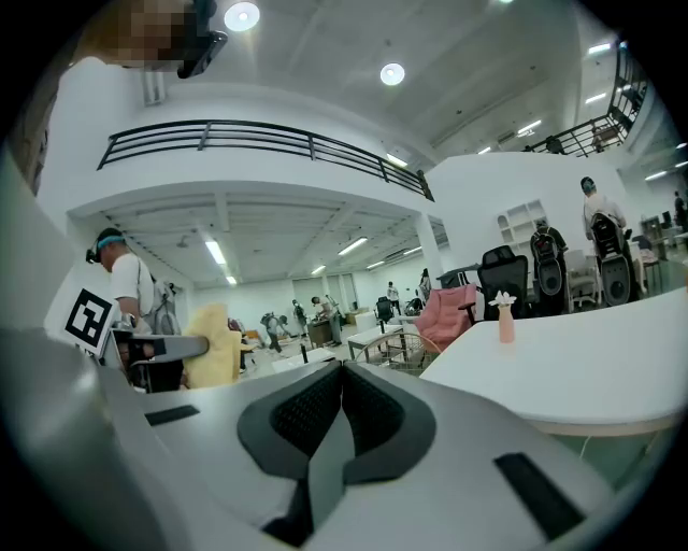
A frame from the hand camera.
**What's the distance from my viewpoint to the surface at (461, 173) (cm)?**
approximately 286.3 centimeters

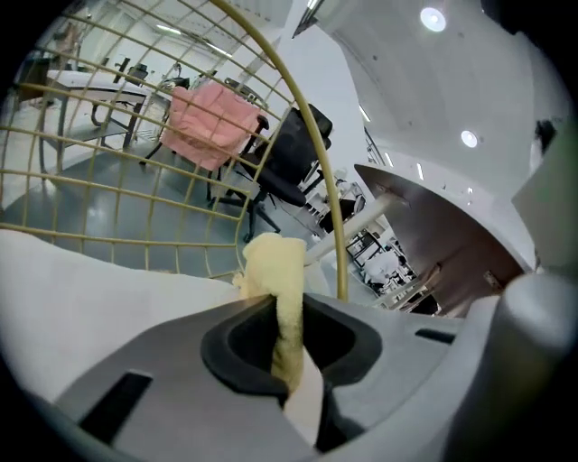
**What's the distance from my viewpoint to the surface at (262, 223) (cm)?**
approximately 132.1 centimeters

